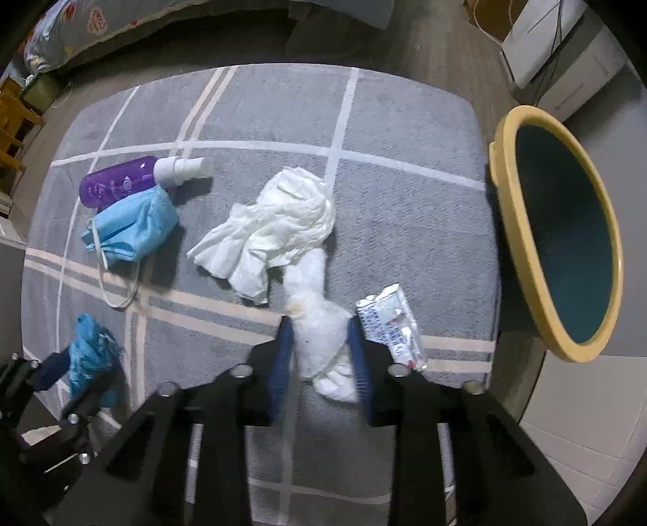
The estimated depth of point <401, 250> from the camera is 5.9 inches.
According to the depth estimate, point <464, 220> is 6.0 inches from the camera.
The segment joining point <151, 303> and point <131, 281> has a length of 1.1 inches.
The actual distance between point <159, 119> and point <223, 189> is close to 4.7 inches.
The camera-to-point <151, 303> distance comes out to 5.7 inches.
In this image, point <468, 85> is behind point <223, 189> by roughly 12.5 inches.
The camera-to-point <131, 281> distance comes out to 5.8 inches.
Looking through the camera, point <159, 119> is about 6.6 inches away.
